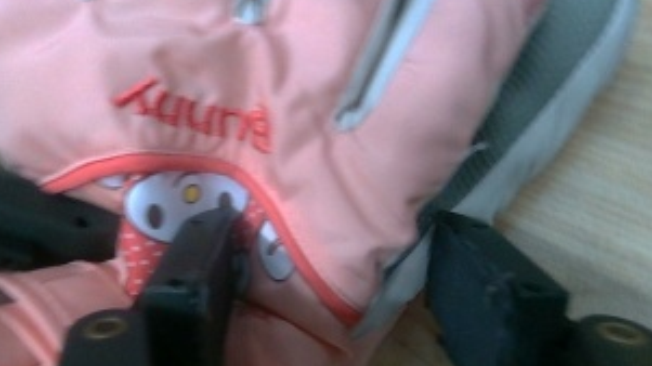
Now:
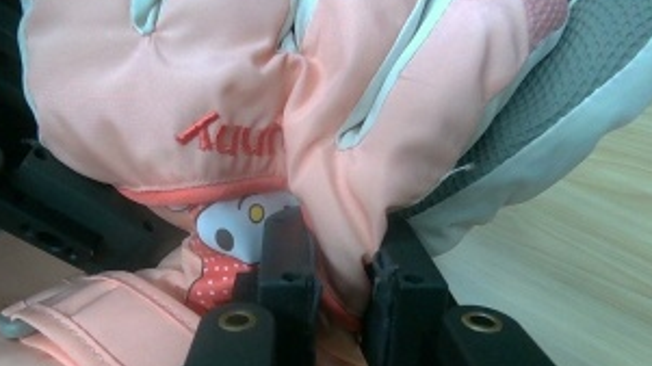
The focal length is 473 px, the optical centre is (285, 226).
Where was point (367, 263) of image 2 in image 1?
moved
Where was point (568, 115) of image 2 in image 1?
moved
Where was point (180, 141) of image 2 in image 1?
moved
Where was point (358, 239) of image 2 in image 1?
moved
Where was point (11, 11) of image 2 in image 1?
moved
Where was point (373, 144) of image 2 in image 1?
moved
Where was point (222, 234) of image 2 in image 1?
moved
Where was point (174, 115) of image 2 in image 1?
moved
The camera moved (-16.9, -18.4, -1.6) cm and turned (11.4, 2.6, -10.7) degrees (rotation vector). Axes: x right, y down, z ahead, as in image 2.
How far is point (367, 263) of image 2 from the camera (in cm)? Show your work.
Match in image 1: it moved, so can't triangulate
Estimated depth: about 9.2 cm
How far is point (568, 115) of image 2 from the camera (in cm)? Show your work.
Match in image 1: it moved, so can't triangulate
Estimated depth: about 8.8 cm
